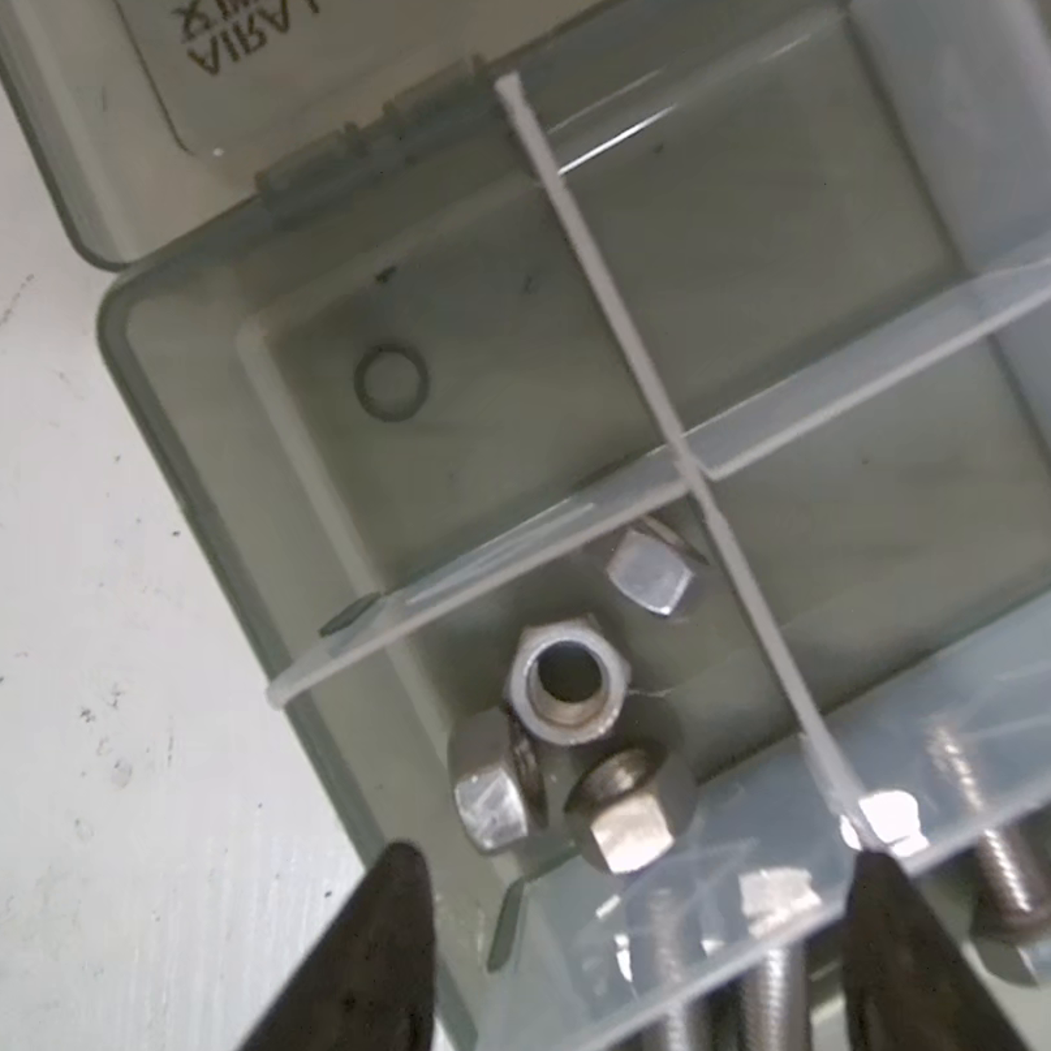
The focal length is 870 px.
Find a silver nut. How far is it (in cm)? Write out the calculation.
Position in the image: (632, 808)
Endpoints: (578, 848), (686, 768)
Span in the image = sqrt((686 - 578)^2 + (848 - 768)^2) = 134 px
Physical span ≈ 2.4 cm
Depth = focal length * physical span / span in the image = 870 * 2.4 / 134 = 15.6 cm
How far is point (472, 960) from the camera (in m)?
0.152
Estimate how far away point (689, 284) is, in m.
0.185
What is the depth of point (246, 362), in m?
0.182
